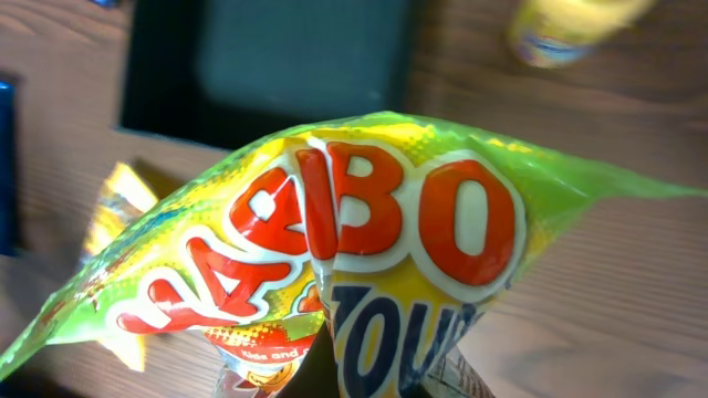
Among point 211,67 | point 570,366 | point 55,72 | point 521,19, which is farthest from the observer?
point 55,72

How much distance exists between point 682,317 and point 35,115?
0.608 m

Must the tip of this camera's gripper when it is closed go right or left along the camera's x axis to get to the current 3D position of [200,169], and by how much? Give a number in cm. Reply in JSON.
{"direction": "left", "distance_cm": 14.0}

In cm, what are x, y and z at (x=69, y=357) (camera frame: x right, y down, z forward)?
(-30.4, 17.3, 38.4)

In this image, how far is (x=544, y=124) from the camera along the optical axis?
27.0 cm

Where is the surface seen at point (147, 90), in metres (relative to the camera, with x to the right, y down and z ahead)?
(-0.155, -0.082, 0.272)

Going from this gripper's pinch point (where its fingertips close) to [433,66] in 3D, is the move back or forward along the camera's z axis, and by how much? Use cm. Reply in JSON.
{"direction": "forward", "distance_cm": 19.0}

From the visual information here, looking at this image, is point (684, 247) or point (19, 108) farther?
point (19, 108)

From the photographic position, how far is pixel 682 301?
258mm

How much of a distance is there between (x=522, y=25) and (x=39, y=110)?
0.463 m

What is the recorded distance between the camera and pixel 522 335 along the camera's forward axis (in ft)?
0.929

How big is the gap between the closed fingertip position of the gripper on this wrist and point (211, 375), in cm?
31.7

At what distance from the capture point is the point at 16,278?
393mm

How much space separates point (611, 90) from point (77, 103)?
1.569 ft

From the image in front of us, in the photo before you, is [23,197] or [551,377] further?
[23,197]

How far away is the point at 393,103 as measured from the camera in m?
0.293

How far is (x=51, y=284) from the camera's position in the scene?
38.3 cm

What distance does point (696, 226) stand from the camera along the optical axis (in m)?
0.254

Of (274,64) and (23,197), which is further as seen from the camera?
(23,197)

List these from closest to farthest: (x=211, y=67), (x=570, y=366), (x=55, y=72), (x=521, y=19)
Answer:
(x=521, y=19) → (x=570, y=366) → (x=211, y=67) → (x=55, y=72)

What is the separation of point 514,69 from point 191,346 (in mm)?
380

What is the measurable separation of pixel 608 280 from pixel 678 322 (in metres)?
0.054

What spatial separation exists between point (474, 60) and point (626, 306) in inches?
8.63

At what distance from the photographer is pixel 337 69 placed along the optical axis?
30.1 centimetres

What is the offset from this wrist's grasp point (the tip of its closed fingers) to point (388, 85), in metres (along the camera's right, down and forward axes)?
(0.031, -0.126, 0.198)

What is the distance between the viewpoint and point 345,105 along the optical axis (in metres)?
0.301

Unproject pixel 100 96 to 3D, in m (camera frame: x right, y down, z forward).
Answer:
(-0.250, -0.101, 0.355)
